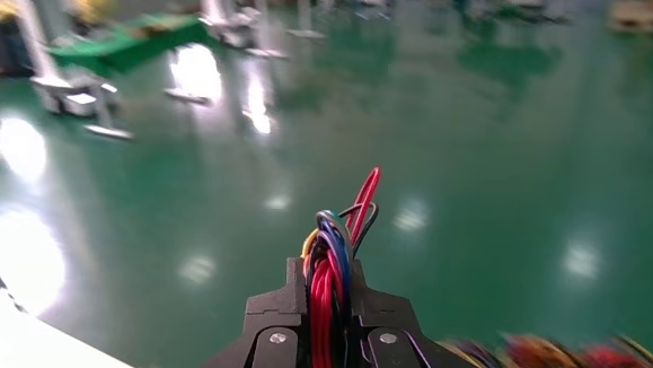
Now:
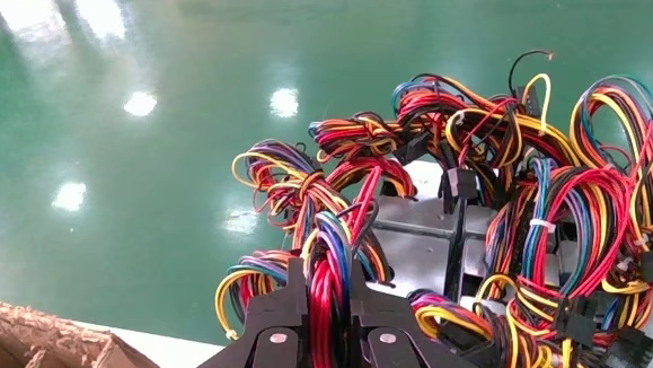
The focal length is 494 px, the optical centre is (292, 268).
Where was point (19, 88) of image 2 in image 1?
[196, 183]
